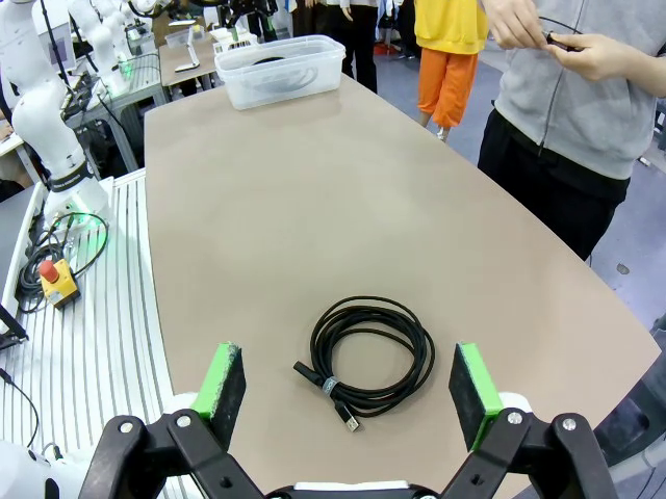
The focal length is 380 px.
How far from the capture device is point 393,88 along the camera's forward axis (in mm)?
3031

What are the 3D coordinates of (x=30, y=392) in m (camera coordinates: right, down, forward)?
(-0.606, 0.268, 0.539)

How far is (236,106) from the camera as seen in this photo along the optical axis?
88.0cm

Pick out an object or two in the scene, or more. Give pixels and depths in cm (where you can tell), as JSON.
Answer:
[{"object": "red emergency-stop button", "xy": [51, 274], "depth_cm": 63.7}, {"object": "thin black cord", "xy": [563, 25]}]

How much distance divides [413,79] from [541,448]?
359.4cm

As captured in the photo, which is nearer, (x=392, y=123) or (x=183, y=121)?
(x=392, y=123)

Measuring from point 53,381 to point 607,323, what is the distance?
37.21 inches

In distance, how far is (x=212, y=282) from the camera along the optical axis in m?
0.515

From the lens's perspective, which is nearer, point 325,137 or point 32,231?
point 325,137

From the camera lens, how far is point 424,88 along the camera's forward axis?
190.4 centimetres

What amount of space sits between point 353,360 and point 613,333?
14.15 inches

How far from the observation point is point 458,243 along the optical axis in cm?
53.7

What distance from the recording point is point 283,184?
659mm

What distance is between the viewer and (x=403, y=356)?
1.382 ft

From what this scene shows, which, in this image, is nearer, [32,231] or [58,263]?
[58,263]

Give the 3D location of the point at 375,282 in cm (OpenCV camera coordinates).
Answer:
(5.4, 3.2, 49.7)

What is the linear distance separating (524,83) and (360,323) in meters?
0.588

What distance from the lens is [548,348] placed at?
1.334 ft
